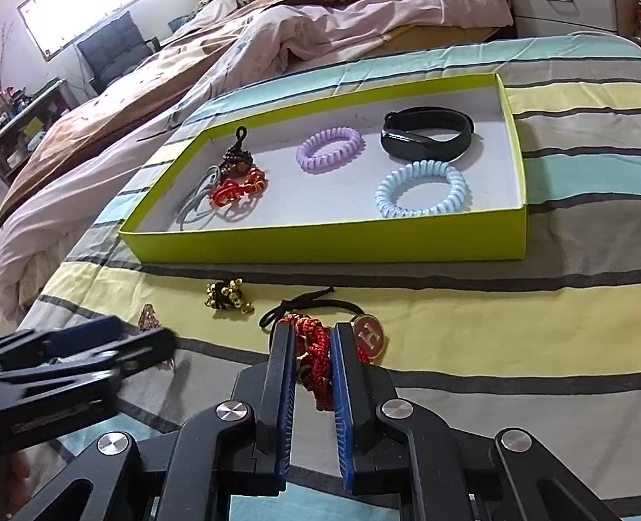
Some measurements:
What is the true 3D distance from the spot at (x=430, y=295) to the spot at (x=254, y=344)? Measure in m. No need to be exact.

Close to 0.09 m.

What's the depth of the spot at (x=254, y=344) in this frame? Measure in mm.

200 mm, roughly.

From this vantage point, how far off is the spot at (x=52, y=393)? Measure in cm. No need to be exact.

Estimated at 12 cm.

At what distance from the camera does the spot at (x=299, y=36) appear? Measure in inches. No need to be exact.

Approximately 31 in.

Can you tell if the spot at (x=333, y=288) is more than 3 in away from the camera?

Yep

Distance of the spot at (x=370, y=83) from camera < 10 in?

Nope

